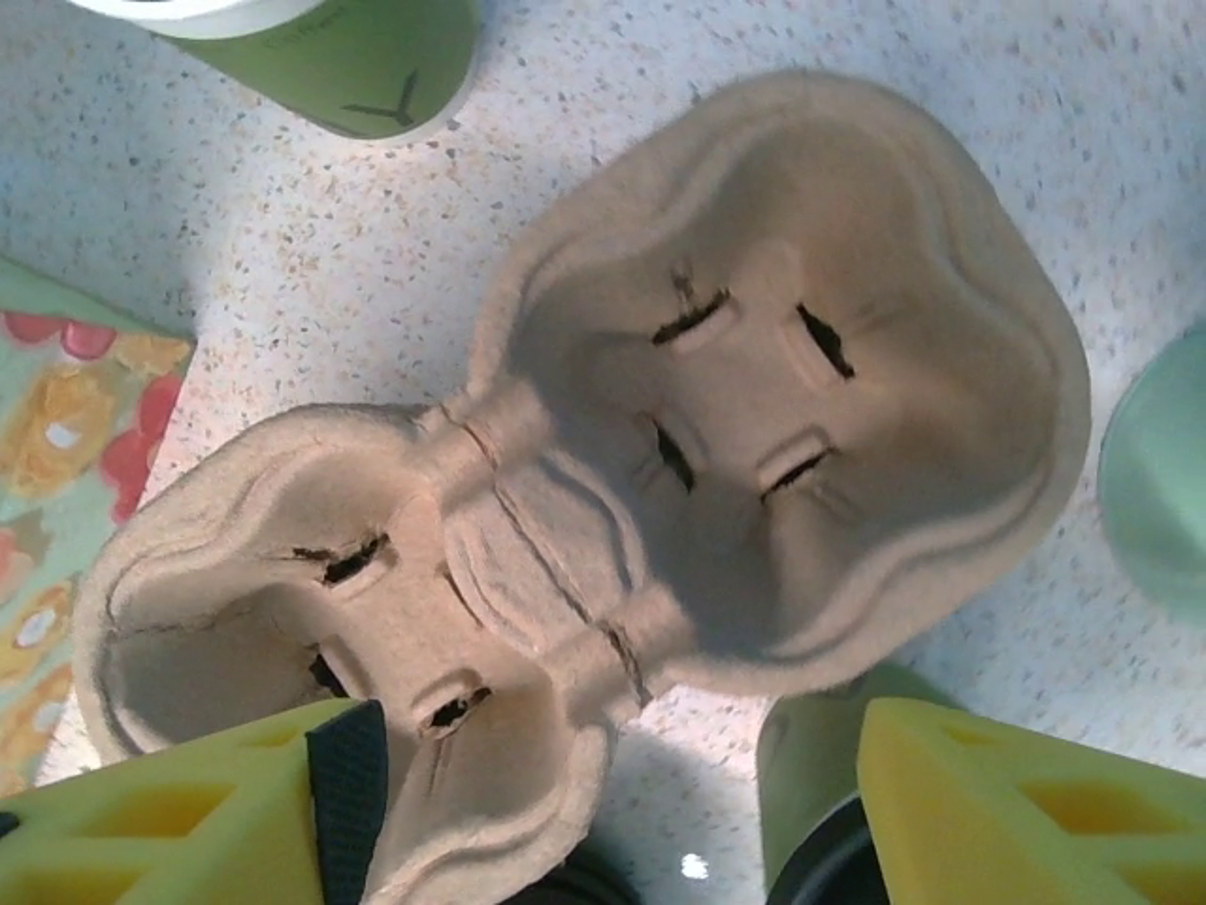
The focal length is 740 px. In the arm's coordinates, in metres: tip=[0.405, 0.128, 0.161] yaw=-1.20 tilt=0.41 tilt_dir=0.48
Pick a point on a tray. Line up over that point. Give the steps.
Tray: pixel (754, 417)
Spot straight below the gripper: (627, 623)
Error right in the picture ≈ 0.030 m
Error up in the picture ≈ 0.040 m
Picture right, in the arm's axes = (cos(yaw), sin(yaw)) = (cos(-1.20), sin(-1.20)) = (0.362, -0.932)
Picture up, in the arm's axes = (-sin(yaw), cos(yaw)) = (0.932, 0.362)
Move = error right × picture right + error up × picture up = 0.030 × (0.362, -0.932) + 0.040 × (0.932, 0.362) = (0.048, -0.013) m
Goal = tip + move = (0.405, 0.128) + (0.048, -0.013) = (0.453, 0.115) m
Length of the move = √(0.048² + (-0.013)²) = 0.050 m
Lined up to begin with (within 0.02 m)? 0.050 ≥ 0.02, so no
